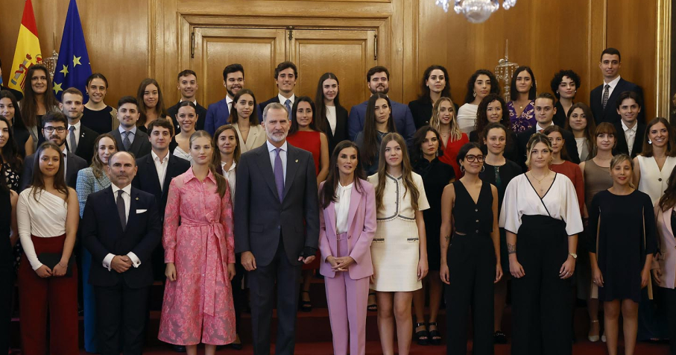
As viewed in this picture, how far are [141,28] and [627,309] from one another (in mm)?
5003

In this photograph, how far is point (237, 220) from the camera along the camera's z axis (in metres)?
4.46

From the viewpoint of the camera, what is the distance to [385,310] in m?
4.63

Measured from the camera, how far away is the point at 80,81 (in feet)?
22.3

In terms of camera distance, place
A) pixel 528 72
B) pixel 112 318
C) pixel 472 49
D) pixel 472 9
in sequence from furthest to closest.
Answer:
1. pixel 472 49
2. pixel 528 72
3. pixel 112 318
4. pixel 472 9

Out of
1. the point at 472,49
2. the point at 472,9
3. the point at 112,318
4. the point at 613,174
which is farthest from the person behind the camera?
the point at 472,49

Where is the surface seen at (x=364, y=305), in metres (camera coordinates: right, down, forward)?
(0.16, 0.78, 4.52)

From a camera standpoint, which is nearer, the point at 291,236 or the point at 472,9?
the point at 472,9

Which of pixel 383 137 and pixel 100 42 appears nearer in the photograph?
pixel 383 137

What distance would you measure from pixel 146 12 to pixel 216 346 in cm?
378

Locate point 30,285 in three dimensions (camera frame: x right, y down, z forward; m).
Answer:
(-1.84, 0.64, 4.28)

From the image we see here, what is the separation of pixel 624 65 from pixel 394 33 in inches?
87.1

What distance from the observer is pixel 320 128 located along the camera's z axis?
5.78m

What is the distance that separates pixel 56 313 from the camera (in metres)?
4.32

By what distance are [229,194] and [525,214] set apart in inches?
74.6

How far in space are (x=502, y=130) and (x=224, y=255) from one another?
2088 millimetres

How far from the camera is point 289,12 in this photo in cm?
745

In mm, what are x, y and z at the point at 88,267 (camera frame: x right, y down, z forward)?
(-1606, 578, 4640)

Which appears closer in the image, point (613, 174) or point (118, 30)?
point (613, 174)

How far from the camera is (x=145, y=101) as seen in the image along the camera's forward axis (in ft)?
18.7

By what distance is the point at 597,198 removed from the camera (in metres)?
5.12

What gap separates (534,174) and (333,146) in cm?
170

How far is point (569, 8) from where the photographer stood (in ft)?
24.7
